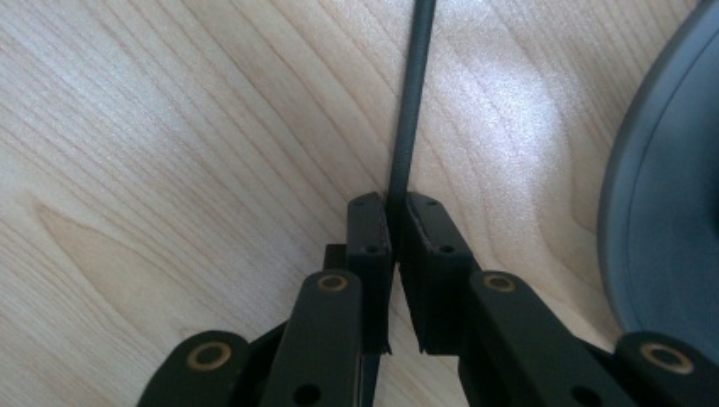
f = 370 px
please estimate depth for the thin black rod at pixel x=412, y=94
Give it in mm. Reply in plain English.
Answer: The estimated depth of the thin black rod at pixel x=412, y=94 from the camera is 95 mm.
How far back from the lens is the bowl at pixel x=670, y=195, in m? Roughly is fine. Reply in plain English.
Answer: The camera sees the bowl at pixel x=670, y=195 at a depth of 0.10 m.
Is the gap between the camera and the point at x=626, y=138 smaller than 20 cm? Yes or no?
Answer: yes
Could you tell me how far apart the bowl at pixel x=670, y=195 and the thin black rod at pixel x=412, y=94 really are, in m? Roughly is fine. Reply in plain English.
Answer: As the crow flies, the bowl at pixel x=670, y=195 to the thin black rod at pixel x=412, y=94 is 0.08 m.
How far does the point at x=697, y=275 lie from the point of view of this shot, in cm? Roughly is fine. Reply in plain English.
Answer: Looking through the camera, the point at x=697, y=275 is about 11 cm away.
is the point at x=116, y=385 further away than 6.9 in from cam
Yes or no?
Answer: no
